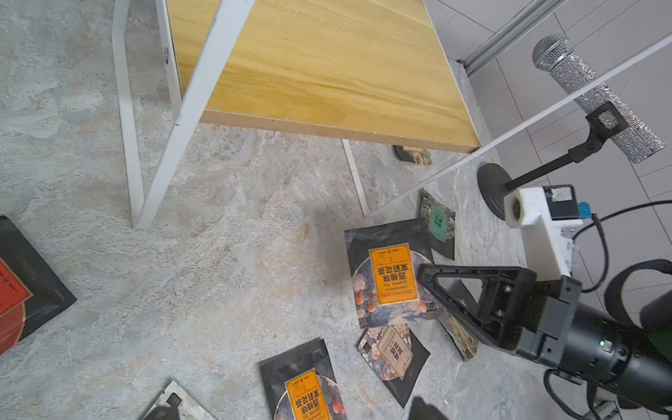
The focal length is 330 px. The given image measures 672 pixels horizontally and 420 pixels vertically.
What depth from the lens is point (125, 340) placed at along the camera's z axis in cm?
23.8

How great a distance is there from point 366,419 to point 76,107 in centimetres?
40.1

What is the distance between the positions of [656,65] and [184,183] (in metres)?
0.796

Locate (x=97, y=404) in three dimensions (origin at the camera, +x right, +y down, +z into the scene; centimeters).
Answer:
(-17.2, 13.2, 21.4)

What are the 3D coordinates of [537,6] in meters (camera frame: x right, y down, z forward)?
(0.411, -0.395, 0.770)

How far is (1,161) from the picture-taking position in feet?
0.759

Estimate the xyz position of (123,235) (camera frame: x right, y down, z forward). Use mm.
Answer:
(-184, 21, 265)

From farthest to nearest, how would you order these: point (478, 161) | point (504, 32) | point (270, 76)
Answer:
point (504, 32)
point (478, 161)
point (270, 76)

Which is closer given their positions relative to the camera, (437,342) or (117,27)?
(117,27)

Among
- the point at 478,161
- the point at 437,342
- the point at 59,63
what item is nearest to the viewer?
the point at 59,63

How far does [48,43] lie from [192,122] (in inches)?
9.67

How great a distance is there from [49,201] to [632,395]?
494 mm

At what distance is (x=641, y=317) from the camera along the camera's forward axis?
287mm

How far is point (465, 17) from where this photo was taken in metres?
0.756

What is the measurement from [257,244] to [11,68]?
0.258 meters

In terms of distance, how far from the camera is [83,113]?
281 millimetres

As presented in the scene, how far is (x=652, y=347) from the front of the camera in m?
0.283

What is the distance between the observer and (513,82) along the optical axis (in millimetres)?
813

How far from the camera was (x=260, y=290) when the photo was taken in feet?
1.057

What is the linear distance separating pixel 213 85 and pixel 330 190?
0.283m

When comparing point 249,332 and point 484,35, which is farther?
point 484,35

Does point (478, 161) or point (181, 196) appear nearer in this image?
point (181, 196)

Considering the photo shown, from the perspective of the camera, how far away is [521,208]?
1.028 feet
